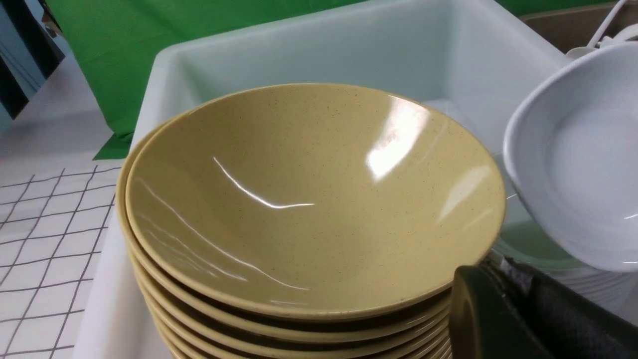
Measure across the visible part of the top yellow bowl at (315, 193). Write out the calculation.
True span ≈ 20.4 cm
Edges: (125, 202), (504, 202)
Span in pixels = 504 - 125 = 379 px
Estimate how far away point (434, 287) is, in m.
0.202
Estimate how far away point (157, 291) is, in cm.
22.4
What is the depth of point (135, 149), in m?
0.282
